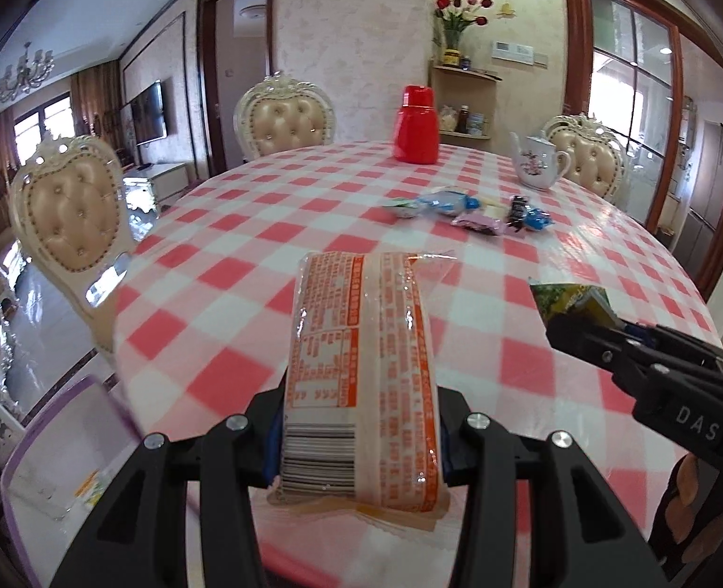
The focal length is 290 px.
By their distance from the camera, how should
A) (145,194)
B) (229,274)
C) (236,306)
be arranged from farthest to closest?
(145,194), (229,274), (236,306)

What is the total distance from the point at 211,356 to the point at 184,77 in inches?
122.35

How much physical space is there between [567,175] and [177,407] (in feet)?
5.609

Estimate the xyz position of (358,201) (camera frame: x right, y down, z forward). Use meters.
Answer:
(-0.005, -0.165, 0.502)

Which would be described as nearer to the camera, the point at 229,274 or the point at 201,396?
the point at 201,396

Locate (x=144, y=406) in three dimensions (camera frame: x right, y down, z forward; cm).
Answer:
(-17.7, 9.2, 17.6)

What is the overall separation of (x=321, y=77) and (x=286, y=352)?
5.709 ft

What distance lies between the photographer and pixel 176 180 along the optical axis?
2.431 metres

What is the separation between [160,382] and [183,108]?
10.302 ft

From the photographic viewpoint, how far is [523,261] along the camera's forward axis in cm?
35.8

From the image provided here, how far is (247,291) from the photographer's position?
29.5 cm

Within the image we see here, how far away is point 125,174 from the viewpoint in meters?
2.723

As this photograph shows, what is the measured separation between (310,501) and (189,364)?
20.0 cm

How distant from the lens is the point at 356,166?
28.31 inches

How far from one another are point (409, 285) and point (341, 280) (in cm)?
2.5

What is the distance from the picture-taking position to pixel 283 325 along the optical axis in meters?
0.257

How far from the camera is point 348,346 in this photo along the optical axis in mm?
90

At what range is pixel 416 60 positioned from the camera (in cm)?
107.1

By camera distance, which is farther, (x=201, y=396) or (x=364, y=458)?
(x=201, y=396)

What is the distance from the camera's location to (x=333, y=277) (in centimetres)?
11.1

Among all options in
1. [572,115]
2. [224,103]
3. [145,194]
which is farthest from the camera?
[145,194]

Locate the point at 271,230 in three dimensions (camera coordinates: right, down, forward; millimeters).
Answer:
(-134, -94, 411)

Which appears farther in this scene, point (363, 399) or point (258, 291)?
point (258, 291)
